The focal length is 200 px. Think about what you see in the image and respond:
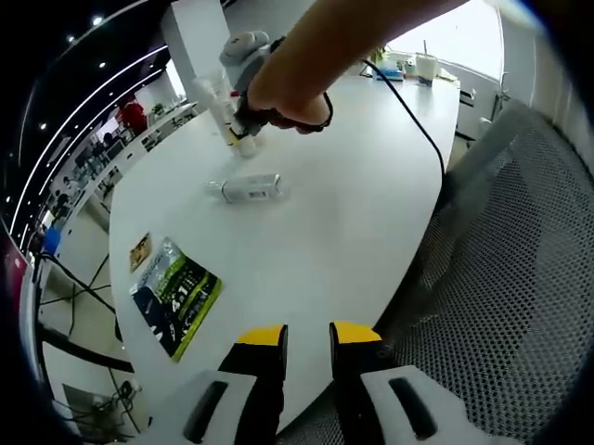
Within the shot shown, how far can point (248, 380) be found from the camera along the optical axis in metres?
0.056

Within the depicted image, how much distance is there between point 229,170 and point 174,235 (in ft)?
0.508

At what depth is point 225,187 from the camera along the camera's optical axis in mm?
252

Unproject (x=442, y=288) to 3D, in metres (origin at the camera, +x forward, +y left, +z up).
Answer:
(0.142, -0.123, -0.049)

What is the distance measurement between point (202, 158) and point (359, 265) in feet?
1.419

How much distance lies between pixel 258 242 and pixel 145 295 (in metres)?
0.194

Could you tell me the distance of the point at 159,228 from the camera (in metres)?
0.281

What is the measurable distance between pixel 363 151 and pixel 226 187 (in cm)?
21.7

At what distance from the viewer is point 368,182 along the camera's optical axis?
24.3cm

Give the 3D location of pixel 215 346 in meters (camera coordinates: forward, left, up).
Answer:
(0.154, 0.088, -0.109)

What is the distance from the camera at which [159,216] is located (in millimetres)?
304

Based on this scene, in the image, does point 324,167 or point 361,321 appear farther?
point 324,167

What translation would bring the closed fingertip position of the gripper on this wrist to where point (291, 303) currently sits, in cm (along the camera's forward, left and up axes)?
(4.6, 1.0, -1.2)

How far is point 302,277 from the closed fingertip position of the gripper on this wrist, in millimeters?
60

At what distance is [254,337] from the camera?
0.293 ft

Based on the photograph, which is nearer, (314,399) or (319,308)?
(314,399)

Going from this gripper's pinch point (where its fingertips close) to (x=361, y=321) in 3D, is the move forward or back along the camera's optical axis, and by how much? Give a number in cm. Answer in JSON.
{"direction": "forward", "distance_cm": 2.5}

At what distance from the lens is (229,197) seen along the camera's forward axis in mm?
262

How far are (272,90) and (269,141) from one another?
247mm

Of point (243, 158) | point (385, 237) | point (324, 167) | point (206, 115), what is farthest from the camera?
point (206, 115)

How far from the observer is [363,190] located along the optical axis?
0.236 meters

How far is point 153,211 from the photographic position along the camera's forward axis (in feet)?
1.053

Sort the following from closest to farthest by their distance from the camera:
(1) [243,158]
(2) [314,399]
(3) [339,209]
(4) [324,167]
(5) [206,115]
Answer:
(2) [314,399] < (3) [339,209] < (4) [324,167] < (1) [243,158] < (5) [206,115]

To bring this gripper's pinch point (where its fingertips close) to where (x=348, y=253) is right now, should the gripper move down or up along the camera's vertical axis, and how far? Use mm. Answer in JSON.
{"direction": "up", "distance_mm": 32}

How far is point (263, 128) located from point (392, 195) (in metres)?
0.361

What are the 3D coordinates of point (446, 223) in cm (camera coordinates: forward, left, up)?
(18.5, -16.3, 1.3)

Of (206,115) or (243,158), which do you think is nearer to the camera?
(243,158)
